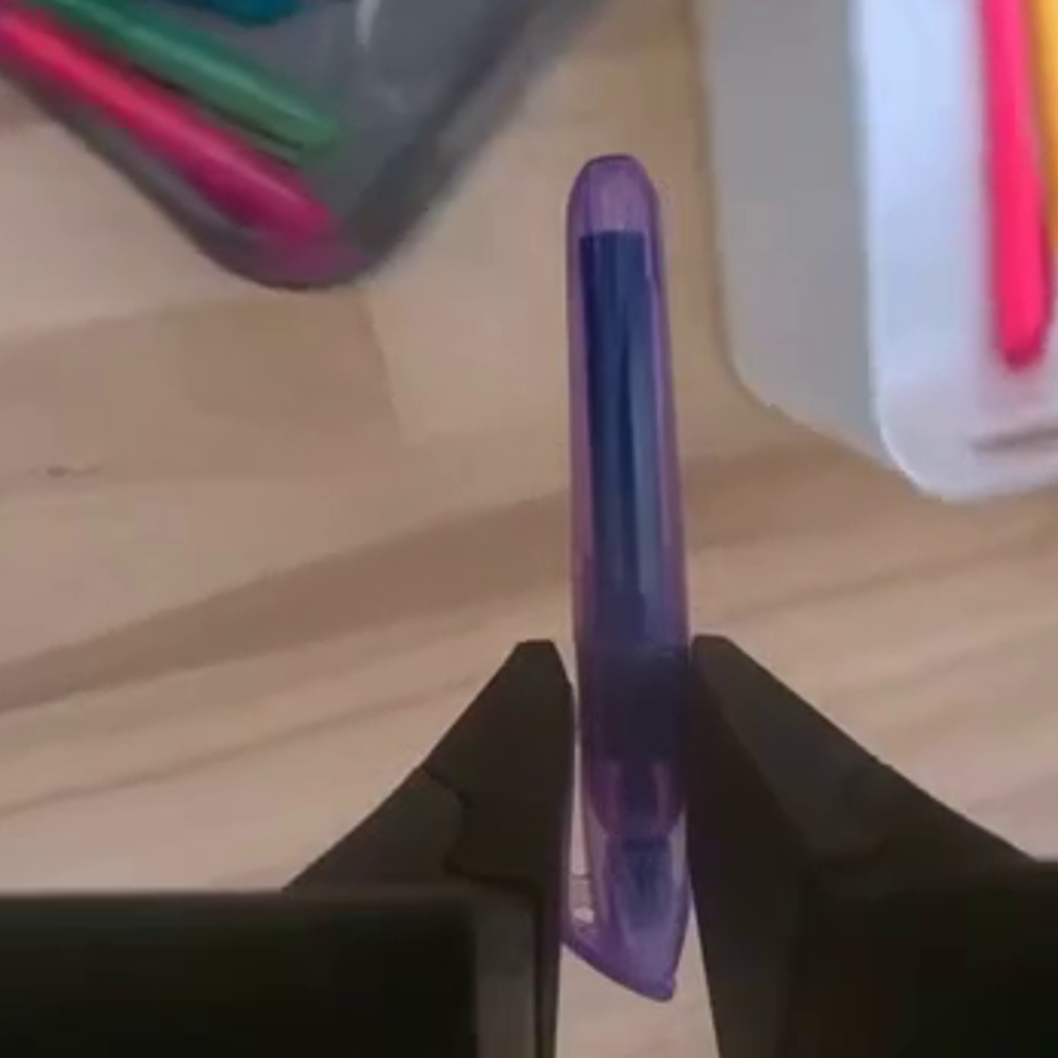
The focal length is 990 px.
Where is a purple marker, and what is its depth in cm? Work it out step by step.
Position in the image: (631, 610)
Opposite edges: (629, 157), (629, 986)
Size in pixels = 986 - 157 = 829 px
Actual size ≈ 9.1 cm
Depth = focal length · actual size / size in pixels = 990 · 9.1 / 829 = 10.9 cm
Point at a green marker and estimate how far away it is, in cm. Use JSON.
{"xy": [129, 35], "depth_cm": 22.1}
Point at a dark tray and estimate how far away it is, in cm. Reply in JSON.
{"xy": [420, 38], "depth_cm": 24.3}
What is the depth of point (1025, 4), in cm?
26.2
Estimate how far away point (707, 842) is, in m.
0.084
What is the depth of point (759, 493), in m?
0.297
